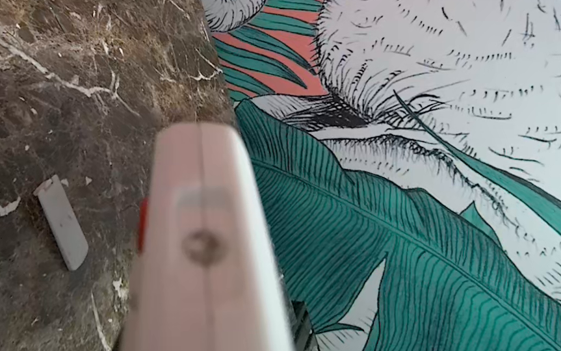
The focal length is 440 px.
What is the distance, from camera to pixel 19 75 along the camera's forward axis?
0.28 metres

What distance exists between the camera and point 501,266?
799 millimetres

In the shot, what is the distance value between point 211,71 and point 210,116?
0.346 ft

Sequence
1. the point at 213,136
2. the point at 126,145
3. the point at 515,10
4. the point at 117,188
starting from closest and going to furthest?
the point at 213,136, the point at 117,188, the point at 126,145, the point at 515,10

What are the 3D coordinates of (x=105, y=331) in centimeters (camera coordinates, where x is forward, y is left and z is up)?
(32.1, 12.8, -10.4)

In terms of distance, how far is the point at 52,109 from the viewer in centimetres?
31.0

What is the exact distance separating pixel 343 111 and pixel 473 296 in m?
0.33

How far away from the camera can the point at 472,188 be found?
797 millimetres

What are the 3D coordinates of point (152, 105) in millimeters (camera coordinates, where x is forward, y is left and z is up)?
(479, 147, 74)

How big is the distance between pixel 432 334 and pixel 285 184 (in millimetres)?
315

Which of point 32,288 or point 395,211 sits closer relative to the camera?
point 32,288

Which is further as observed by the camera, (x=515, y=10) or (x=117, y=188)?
(x=515, y=10)

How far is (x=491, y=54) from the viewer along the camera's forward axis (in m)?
0.77

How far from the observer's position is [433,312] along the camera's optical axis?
82.7cm

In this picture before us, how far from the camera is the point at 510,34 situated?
76.2 centimetres

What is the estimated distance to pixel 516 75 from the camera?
2.515ft

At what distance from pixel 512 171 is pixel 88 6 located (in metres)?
0.68
